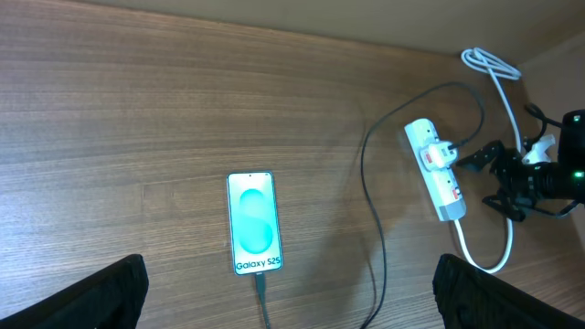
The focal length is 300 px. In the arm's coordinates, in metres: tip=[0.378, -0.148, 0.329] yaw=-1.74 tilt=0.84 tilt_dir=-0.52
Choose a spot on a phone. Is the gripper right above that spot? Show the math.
Phone: at (257, 249)
Going straight down, the gripper lands at: (201, 264)
Offset right in the picture ≈ 0.076 m
Offset up in the picture ≈ 0.021 m
Picture right, in the arm's axes = (cos(yaw), sin(yaw)) = (cos(-1.74), sin(-1.74)) = (-0.168, -0.986)
Picture up, in the arm's axes = (-sin(yaw), cos(yaw)) = (0.986, -0.168)
Move = offset right * picture right + offset up * picture up = 0.076 * (-0.168, -0.986) + 0.021 * (0.986, -0.168) = (0.008, -0.078) m
Target = tip + move = (0.378, -0.148) + (0.008, -0.078) = (0.386, -0.226) m
Length of the move = sqrt(0.008^2 + (-0.078)^2) = 0.078 m
Lined up (within 0.02 m)? 0.078 >= 0.02, so no
